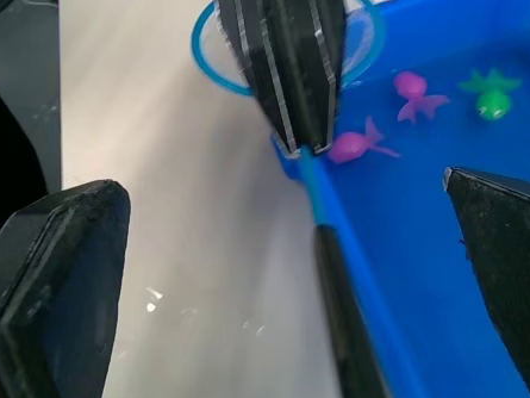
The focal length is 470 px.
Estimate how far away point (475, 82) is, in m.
0.29
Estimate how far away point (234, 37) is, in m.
0.13
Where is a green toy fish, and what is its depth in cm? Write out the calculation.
Position in the image: (492, 87)
Edges: (465, 82), (511, 103)
Size in pixels = sqrt((511 - 465)^2 + (103 - 82)^2) = 51 px
True size ≈ 3.0 cm
Distance = focal length * true size / size in pixels = 470 * 3.0 / 51 = 27.6 cm
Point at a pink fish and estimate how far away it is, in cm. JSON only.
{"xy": [349, 145], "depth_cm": 27.6}
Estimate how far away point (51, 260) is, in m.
0.06
